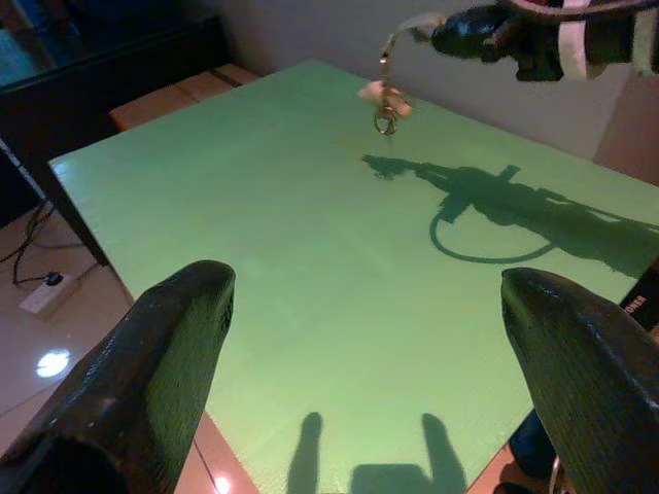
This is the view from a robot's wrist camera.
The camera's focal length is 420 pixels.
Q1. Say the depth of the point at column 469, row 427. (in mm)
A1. 278

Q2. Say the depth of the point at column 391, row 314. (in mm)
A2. 346

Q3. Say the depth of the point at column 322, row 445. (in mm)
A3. 276

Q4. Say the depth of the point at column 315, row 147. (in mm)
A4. 530

